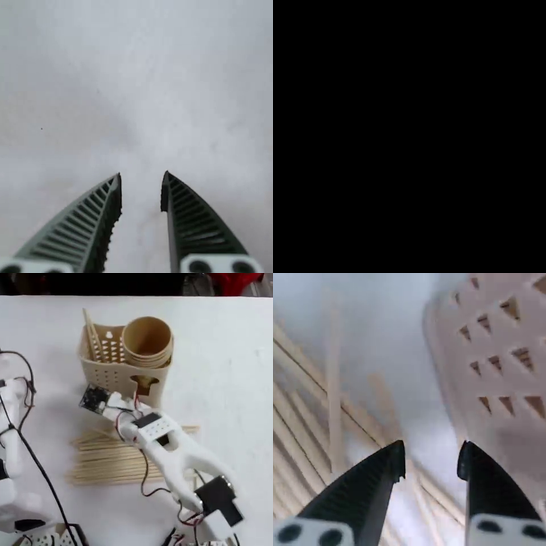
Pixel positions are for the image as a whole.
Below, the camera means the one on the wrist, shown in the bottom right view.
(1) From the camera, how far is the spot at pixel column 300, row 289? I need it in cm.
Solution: Maybe 12.5 cm.
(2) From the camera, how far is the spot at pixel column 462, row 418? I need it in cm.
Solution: Maybe 14.5 cm.
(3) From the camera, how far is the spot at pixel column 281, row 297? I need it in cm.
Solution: Maybe 12.3 cm.
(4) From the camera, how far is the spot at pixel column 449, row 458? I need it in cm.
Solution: Maybe 14.8 cm.
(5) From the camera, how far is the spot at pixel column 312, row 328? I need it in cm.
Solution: Maybe 12.8 cm.
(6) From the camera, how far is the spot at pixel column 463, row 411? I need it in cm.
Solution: Maybe 14.2 cm.
